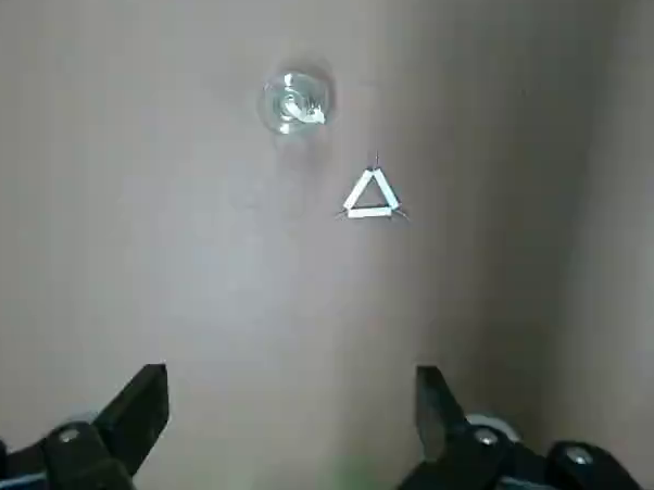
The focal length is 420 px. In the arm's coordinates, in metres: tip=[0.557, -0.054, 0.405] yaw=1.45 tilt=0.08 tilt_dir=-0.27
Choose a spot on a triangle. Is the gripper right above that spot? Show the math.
Triangle: pixel (376, 174)
Going straight down, the gripper lands at: (319, 210)
Offset right in the picture ≈ 0.074 m
Offset up in the picture ≈ 0.047 m
Picture right, in the arm's axes = (cos(yaw), sin(yaw)) = (cos(1.45), sin(1.45)) = (0.121, 0.993)
Picture up, in the arm's axes = (-sin(yaw), cos(yaw)) = (-0.993, 0.121)
Move = offset right × picture right + offset up × picture up = 0.074 × (0.121, 0.993) + 0.047 × (-0.993, 0.121) = (-0.038, 0.079) m
New position = tip + move = (0.557, -0.054) + (-0.038, 0.079) = (0.519, 0.025) m
Distance to move = √((-0.038)² + 0.079²) = 0.088 m
Lined up (within 0.02 m)? 0.088 ≥ 0.02, so no
